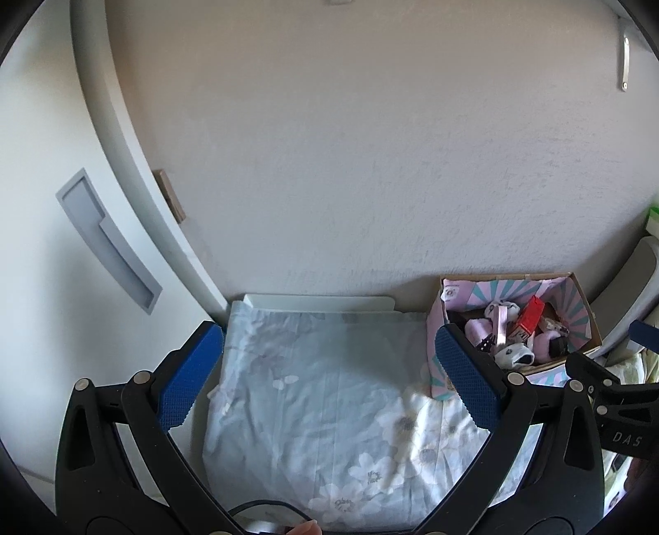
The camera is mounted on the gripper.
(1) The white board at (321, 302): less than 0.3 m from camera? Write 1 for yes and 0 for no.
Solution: 0
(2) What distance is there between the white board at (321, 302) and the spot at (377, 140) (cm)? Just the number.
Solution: 31.4
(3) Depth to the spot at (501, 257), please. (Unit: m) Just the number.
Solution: 0.347
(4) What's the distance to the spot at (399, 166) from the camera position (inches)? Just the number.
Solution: 10.8
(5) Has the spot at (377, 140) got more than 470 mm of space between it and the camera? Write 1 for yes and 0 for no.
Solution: 0
